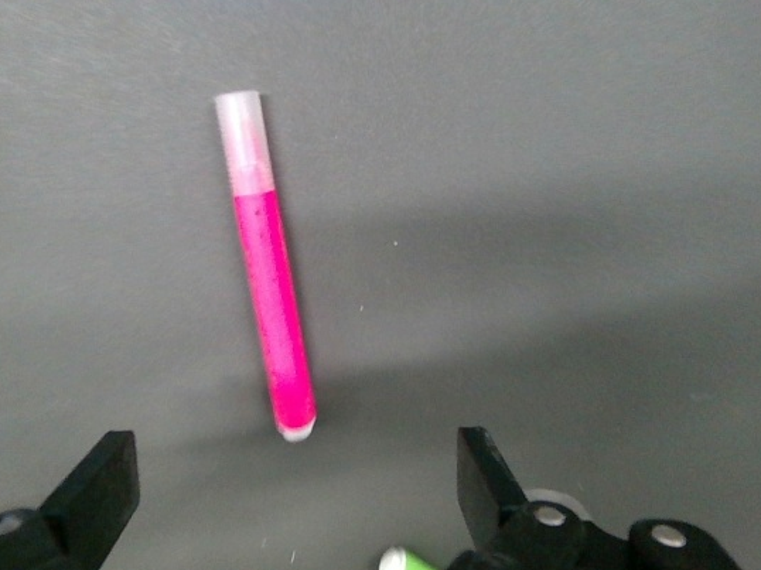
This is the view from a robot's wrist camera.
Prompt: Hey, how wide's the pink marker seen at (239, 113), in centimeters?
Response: 1.6

